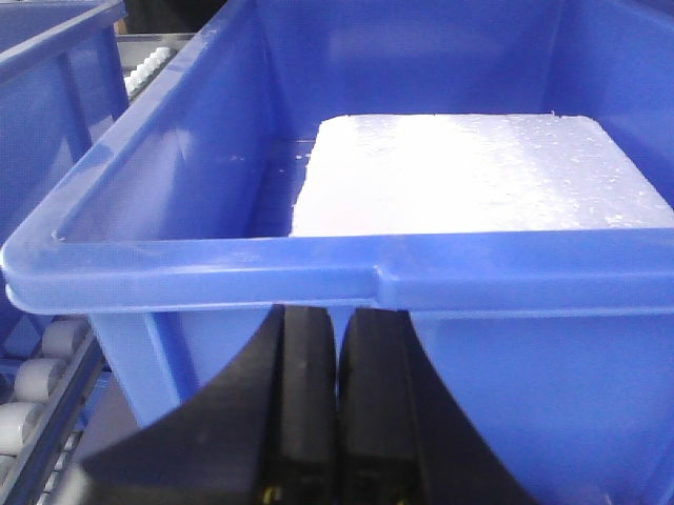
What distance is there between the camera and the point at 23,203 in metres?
0.379

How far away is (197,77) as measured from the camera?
0.316m

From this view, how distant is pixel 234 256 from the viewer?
14.5 centimetres

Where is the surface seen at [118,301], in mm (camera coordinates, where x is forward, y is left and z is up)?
(148, 59, -20)

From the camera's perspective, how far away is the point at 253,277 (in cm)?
14.0

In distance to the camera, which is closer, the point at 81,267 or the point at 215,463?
the point at 215,463

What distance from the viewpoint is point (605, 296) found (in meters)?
0.137

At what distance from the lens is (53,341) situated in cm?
35.6

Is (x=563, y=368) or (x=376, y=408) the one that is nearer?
(x=376, y=408)

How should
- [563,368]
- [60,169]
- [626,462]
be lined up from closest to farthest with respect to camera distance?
[563,368]
[626,462]
[60,169]

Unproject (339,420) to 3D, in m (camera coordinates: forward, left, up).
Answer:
(0.083, -0.002, -0.031)

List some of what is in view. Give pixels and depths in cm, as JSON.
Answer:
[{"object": "blue crate", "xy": [211, 263], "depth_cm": 14.4}]

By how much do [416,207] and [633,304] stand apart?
206 millimetres

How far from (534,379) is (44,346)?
0.314 m

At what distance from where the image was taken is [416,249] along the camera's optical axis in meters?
0.141

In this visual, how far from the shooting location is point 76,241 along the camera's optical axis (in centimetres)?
17.0

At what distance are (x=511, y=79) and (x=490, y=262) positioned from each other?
495 mm

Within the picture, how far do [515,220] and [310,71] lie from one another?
325 millimetres
